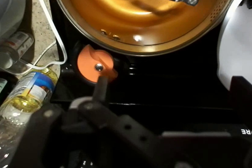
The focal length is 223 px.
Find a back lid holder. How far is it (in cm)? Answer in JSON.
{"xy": [91, 63], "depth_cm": 31.0}
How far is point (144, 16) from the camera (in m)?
0.421
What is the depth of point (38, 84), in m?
0.527
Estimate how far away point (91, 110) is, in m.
0.111
